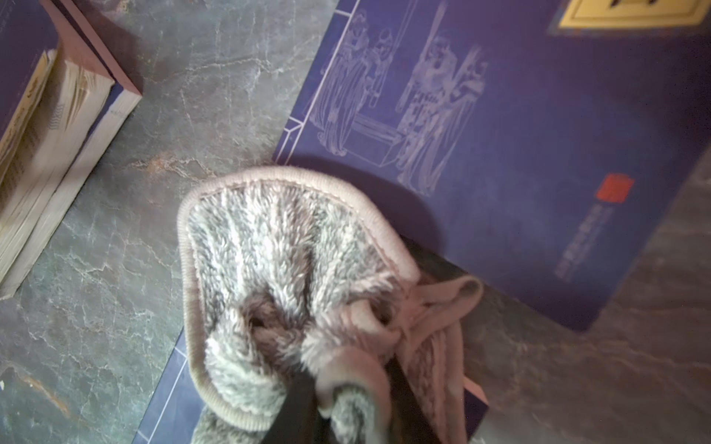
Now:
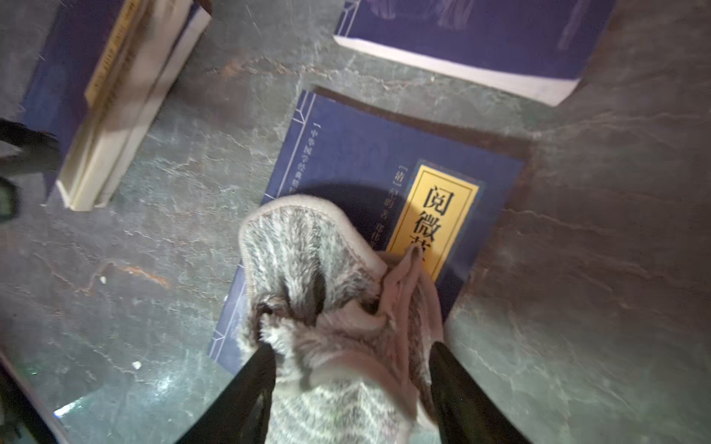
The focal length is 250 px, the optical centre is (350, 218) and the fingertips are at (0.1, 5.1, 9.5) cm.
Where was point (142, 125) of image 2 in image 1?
[55, 210]
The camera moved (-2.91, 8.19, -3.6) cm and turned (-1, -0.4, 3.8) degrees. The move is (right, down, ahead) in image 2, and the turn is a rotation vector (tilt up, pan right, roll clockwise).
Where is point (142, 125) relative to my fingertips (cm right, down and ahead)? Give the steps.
Match in image 1: (55, 210)
Lens distortion: small
Corrected for the turn = (55, 210) rotated by (1, 0.4, -3.8) degrees = (59, 225)
Parallax in y = 225 - 125 = 100 px
Pixels from centre = 225 - 218 = 7 px
Depth = (focal length * move down - pixels from centre * move ahead) / parallax = (250 * 8.19 - 7 * (-3.6)) / 100 = (2047.5 - (-25.2)) / 100 = 2072.7 / 100 = 20.7 cm
Right of the camera ≈ -17.3 cm
Down from the camera ≈ -7.3 cm
Offset = (right, down, depth) - fingertips = (-17.3, -7.3, 20.7) - (0.1, 5.1, 9.5) = (-17.4, -12.4, 11.2) cm
Between the fingers? no
